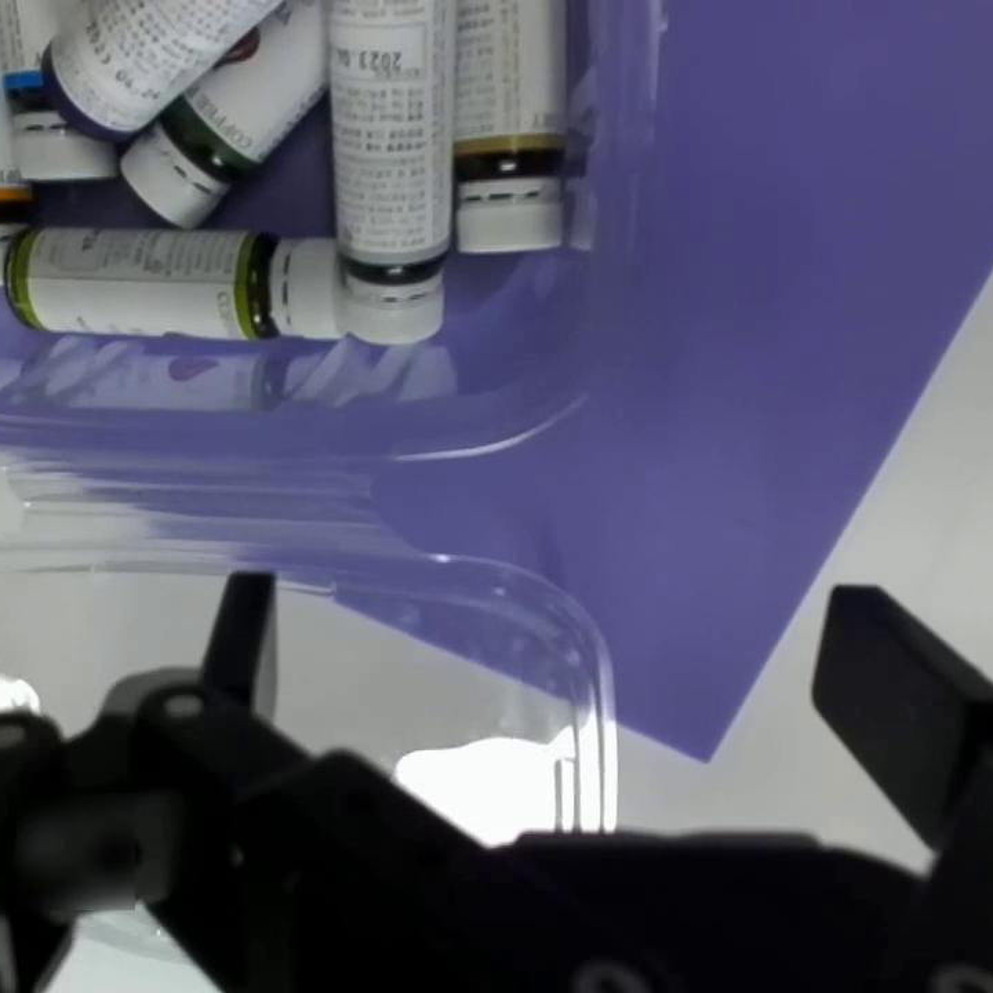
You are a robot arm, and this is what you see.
<question>Would you mind estimating how wide the green-banded bottle is? Tell me briefly.</question>
<answer>roughly 23 mm</answer>
<question>Report the depth value at the green-banded bottle. Answer in a sentence.</question>
<answer>The depth is 225 mm.</answer>
